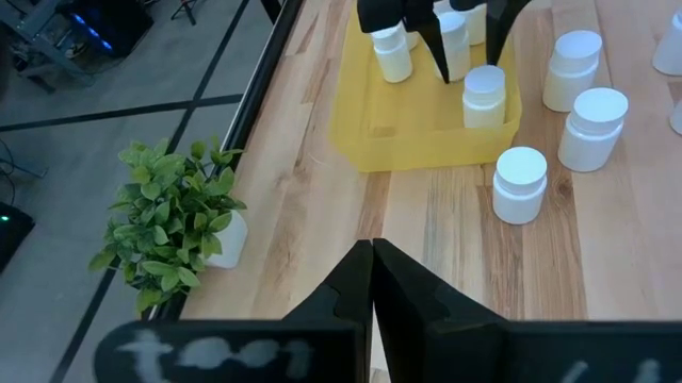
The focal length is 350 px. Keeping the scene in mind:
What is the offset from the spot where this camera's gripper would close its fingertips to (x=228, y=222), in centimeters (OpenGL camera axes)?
(-12.0, -0.8, -21.9)

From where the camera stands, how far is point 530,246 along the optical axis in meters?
0.304

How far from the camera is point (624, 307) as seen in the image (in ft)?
0.852

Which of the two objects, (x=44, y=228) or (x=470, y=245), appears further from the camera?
(x=44, y=228)

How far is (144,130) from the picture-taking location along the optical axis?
2.057 metres

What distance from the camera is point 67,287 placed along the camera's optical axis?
1.603 m

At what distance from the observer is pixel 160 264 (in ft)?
1.077

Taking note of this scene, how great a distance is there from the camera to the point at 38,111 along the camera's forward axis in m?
2.715

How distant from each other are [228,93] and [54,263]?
1.247 metres

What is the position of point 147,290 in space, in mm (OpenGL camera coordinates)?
(-198, -97, -345)

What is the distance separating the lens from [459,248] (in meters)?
0.324

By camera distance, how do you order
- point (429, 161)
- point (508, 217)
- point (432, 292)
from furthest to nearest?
point (429, 161) > point (508, 217) > point (432, 292)

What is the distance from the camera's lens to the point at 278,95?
1.750ft

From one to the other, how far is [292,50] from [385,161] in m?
0.321

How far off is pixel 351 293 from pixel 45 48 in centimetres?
313.9

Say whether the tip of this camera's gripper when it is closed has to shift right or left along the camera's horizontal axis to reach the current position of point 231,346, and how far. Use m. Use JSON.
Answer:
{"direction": "left", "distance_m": 0.021}

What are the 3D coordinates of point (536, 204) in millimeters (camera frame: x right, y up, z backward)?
(162, -8, -288)

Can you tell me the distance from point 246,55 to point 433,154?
201.7 cm

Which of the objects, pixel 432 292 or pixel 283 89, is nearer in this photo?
pixel 432 292

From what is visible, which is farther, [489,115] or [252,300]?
[252,300]

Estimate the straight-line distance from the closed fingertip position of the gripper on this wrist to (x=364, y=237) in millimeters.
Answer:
255

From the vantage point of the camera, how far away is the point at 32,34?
218.4 cm

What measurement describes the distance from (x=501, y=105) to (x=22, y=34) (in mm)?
2978

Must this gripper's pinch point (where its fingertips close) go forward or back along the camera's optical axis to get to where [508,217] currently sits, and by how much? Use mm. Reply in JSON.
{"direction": "forward", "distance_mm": 199}

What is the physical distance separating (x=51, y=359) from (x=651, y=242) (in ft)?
6.474

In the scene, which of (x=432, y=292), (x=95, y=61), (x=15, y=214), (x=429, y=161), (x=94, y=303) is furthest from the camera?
(x=95, y=61)

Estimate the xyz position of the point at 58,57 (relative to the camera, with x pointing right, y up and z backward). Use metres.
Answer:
(-1.976, 0.948, -2.360)
